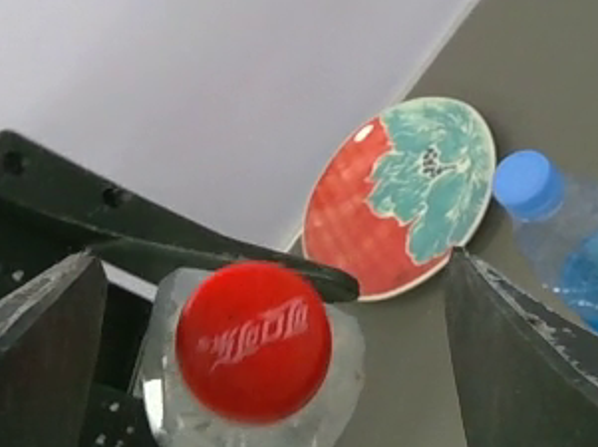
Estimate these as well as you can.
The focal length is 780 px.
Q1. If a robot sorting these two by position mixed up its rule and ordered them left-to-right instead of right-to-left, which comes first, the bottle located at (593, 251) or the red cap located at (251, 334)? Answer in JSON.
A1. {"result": "the red cap"}

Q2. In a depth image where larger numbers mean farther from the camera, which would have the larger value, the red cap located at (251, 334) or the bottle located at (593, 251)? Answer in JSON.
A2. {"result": "the bottle"}

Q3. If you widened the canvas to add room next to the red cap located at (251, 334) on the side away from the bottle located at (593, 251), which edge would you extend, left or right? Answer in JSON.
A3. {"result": "left"}

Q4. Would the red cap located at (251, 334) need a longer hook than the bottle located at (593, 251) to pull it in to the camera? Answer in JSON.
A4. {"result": "no"}

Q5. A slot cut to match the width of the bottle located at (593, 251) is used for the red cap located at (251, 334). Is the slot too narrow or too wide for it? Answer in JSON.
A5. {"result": "too wide"}

